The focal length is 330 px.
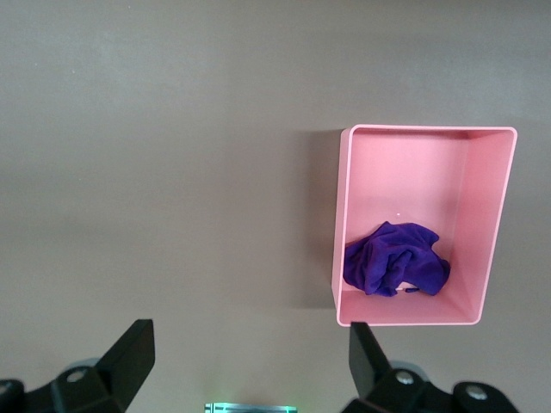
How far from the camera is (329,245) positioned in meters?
0.61

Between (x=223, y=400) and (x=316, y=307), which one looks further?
(x=223, y=400)

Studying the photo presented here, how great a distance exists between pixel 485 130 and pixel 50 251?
75.8cm

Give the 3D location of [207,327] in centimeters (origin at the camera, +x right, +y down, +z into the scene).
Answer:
(-13.7, 23.4, 65.0)

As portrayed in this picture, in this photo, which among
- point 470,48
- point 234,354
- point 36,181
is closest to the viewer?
point 470,48

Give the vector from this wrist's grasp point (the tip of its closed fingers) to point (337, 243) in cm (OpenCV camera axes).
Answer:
(11.3, 0.1, 40.9)

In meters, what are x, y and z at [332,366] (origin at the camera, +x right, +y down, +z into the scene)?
(0.113, 0.326, 0.683)

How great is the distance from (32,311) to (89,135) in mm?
366

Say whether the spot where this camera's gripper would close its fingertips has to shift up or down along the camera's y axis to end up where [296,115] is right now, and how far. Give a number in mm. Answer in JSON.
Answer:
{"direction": "up", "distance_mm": 212}

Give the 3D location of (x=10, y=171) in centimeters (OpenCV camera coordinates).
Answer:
(-45.4, -6.2, 56.1)

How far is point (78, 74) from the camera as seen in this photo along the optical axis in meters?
0.53

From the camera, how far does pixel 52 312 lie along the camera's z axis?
633 millimetres

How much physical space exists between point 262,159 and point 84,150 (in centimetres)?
29.8

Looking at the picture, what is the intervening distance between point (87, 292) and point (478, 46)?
80.7 centimetres

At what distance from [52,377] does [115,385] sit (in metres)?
0.74

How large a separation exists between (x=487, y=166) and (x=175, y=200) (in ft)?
1.71

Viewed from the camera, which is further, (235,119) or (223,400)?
(223,400)

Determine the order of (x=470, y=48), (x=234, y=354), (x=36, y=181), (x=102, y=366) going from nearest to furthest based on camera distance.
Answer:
1. (x=102, y=366)
2. (x=470, y=48)
3. (x=36, y=181)
4. (x=234, y=354)

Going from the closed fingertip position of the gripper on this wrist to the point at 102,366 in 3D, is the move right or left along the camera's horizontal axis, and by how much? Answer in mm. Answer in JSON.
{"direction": "left", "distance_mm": 50}

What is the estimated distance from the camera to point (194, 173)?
1.869 feet

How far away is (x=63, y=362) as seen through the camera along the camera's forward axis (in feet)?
2.17

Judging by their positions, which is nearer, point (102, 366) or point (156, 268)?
point (102, 366)

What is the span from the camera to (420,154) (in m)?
0.57

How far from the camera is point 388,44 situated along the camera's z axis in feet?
1.73

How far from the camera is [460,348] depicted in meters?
0.68

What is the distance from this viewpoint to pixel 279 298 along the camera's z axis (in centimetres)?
63.9

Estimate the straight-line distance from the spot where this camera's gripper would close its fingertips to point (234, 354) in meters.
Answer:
0.56
